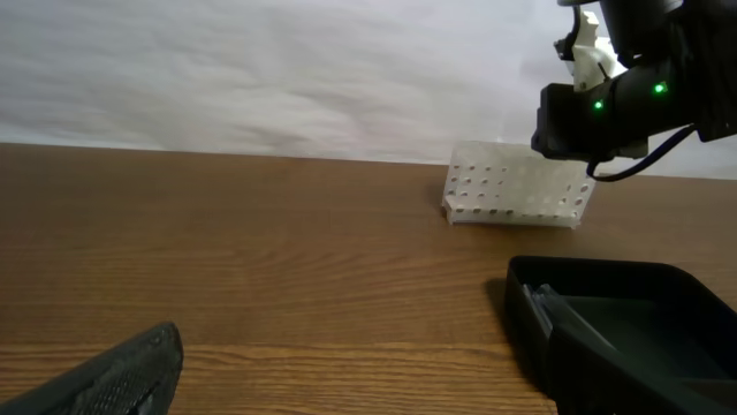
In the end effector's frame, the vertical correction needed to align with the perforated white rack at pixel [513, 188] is 114 mm down.
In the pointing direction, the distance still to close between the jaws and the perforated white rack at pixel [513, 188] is 372 mm.
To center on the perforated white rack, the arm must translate right.
